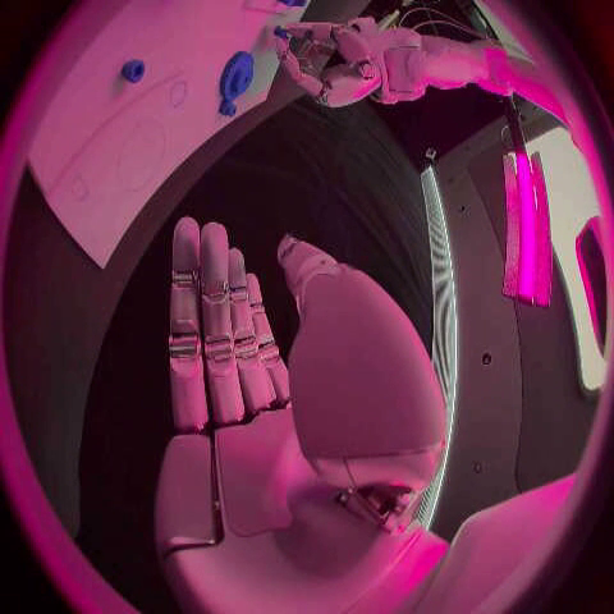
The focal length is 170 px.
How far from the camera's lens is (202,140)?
0.18m

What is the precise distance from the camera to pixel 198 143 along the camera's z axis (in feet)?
0.59

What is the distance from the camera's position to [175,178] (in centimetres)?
18.0

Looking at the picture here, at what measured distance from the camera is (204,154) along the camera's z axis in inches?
8.34

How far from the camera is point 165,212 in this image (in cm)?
20.2

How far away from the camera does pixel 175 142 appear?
13.6cm
